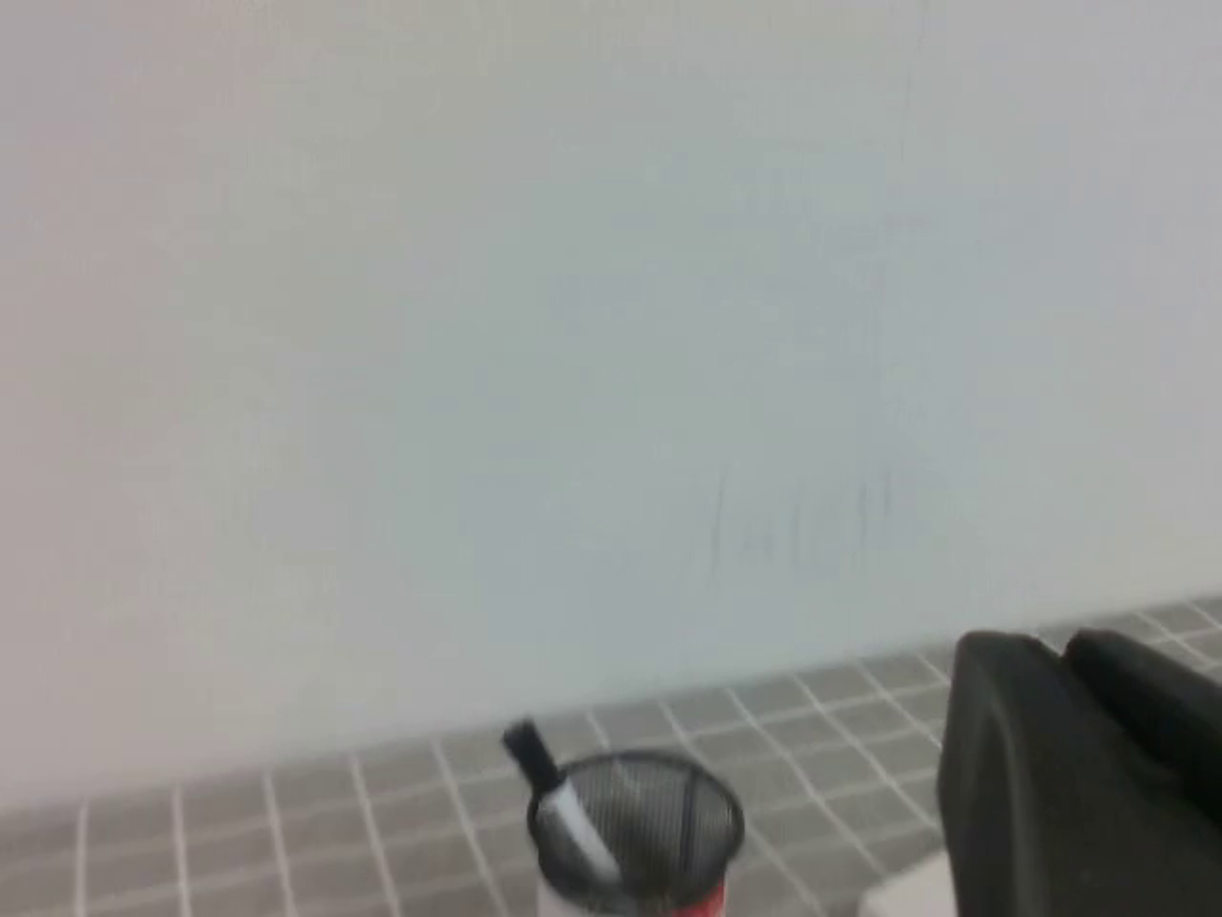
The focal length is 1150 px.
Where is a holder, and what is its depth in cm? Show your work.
Pixel: (646, 824)
Opposite edges: (531, 833), (741, 833)
Size in pixels = 741 - 531 = 210 px
Actual size ≈ 8.9 cm
Distance from the camera = focal length × actual size / size in pixels = 1150 × 8.9 / 210 = 48.7 cm
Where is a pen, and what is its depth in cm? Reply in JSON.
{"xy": [535, 757], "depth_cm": 49.6}
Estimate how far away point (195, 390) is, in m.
0.58
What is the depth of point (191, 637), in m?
0.63
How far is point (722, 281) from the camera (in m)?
0.65
